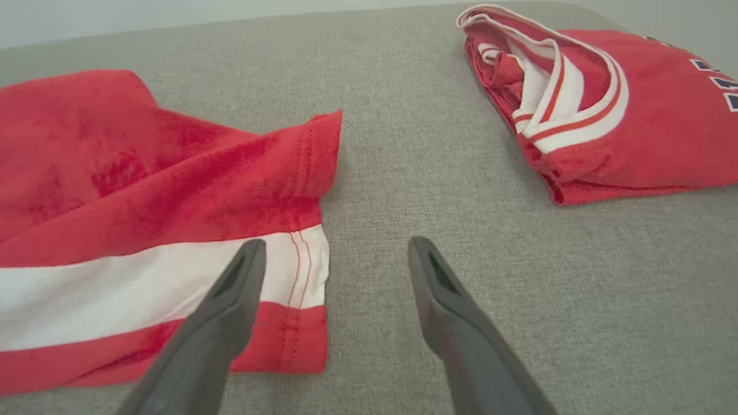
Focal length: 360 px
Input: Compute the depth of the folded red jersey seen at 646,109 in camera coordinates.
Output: roughly 20 centimetres
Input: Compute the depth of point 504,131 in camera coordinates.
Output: roughly 23 centimetres
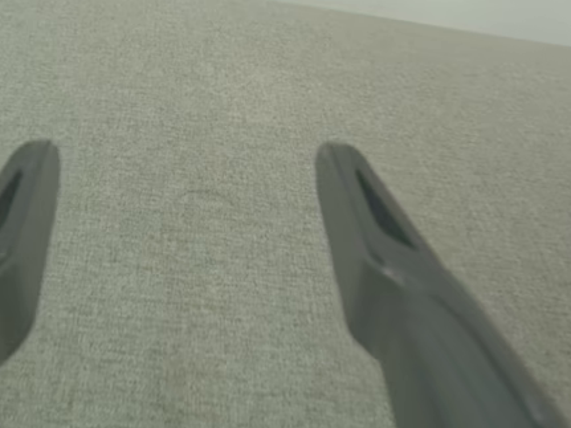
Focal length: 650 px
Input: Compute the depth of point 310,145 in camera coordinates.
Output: roughly 30 centimetres
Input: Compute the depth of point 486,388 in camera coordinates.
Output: roughly 7 centimetres
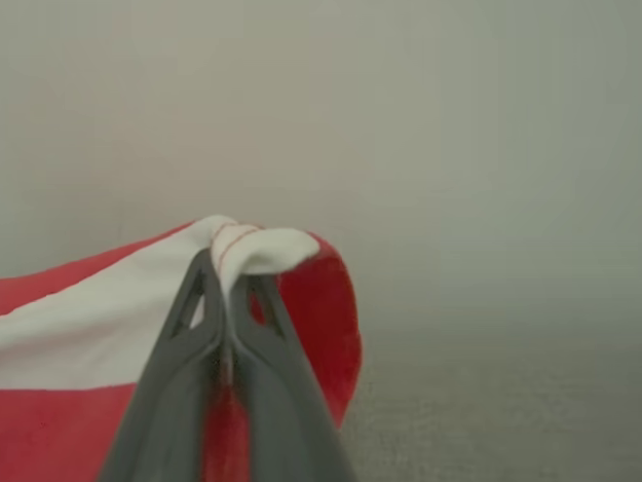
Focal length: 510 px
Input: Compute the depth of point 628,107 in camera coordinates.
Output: roughly 36 centimetres
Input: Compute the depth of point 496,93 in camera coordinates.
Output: roughly 35 centimetres
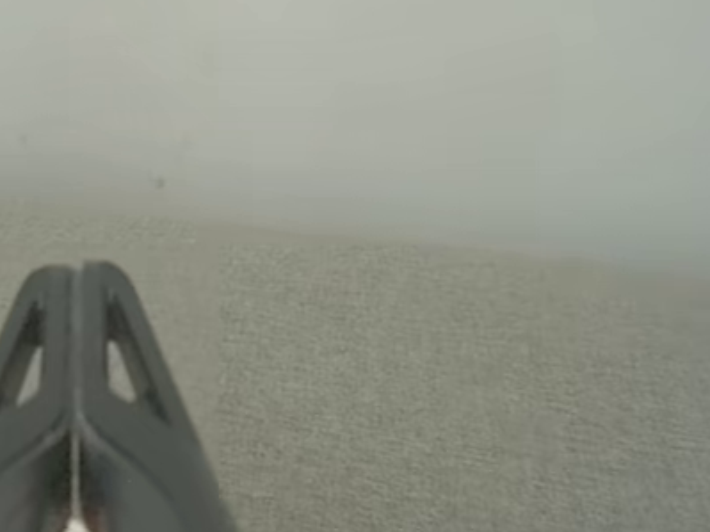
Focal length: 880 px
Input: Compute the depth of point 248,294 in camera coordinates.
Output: roughly 33 centimetres
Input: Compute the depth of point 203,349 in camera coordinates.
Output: roughly 30 centimetres
